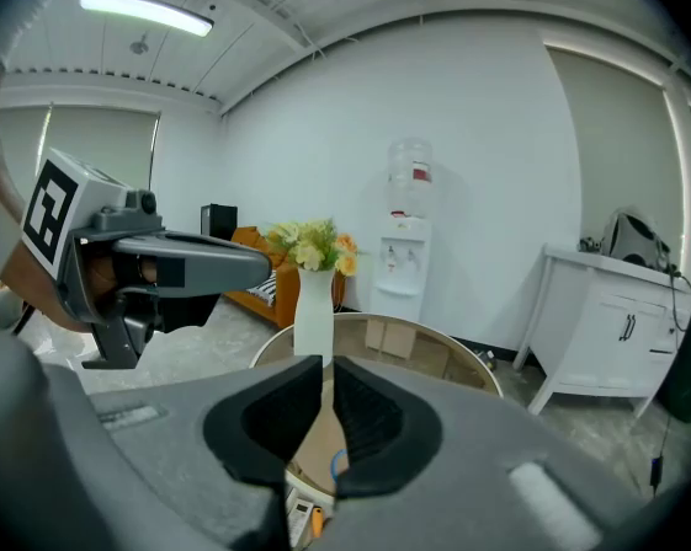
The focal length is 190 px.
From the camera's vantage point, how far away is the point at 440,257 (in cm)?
120.7

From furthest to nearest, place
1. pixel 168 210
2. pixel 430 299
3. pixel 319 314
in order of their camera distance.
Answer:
pixel 168 210
pixel 430 299
pixel 319 314

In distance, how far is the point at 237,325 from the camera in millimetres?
1331

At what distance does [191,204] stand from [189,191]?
0.219 meters

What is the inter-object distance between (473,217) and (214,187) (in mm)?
3464

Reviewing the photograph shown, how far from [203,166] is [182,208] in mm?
764

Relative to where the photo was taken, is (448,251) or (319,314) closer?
(319,314)

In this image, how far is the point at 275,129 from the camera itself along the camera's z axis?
171.8cm

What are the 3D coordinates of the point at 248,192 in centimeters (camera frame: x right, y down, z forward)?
(-129.1, -110.5, 212.8)

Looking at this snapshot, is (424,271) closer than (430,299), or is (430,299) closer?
(424,271)

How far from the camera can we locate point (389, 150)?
100.8 cm

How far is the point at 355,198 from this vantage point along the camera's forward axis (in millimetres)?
1445

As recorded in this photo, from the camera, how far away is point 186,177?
2025 mm

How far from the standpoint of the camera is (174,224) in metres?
2.077

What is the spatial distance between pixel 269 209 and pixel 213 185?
59.35 inches

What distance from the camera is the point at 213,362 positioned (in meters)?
0.899

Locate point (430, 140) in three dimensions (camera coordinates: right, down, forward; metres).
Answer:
(0.618, -0.933, 1.065)
